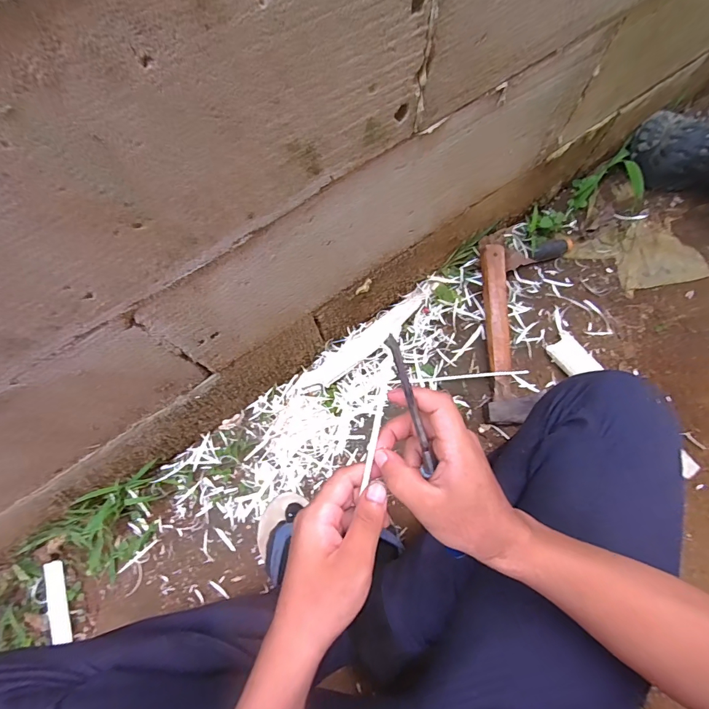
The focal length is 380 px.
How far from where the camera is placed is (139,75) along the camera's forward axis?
0.627ft

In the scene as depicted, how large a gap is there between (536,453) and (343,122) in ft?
1.11

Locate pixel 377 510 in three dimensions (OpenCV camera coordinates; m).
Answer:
(0.017, 0.112, 0.276)

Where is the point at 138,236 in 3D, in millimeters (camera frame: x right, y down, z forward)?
(-149, -82, 265)

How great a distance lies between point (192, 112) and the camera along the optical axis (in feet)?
0.72

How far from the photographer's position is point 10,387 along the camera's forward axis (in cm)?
30.9

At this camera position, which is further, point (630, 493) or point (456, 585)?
point (456, 585)

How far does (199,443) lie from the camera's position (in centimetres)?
65.7

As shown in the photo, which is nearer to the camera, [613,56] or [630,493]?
[630,493]

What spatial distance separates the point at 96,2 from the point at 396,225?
0.36 m

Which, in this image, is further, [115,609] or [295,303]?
[115,609]

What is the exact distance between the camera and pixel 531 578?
269 mm

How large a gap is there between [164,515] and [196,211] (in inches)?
21.56

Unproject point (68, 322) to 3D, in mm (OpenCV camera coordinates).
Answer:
(-216, -24, 290)

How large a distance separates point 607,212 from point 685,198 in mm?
159

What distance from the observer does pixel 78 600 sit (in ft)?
2.05

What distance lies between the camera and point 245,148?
10.32 inches

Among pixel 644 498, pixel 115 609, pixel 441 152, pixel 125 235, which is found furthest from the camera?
pixel 115 609

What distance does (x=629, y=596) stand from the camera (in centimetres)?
26.9

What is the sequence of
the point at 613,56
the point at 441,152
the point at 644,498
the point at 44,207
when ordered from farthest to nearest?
the point at 613,56 → the point at 441,152 → the point at 644,498 → the point at 44,207

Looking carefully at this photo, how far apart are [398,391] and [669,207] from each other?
0.68m

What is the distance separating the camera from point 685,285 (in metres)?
0.70

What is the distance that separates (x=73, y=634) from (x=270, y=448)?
1.373 ft
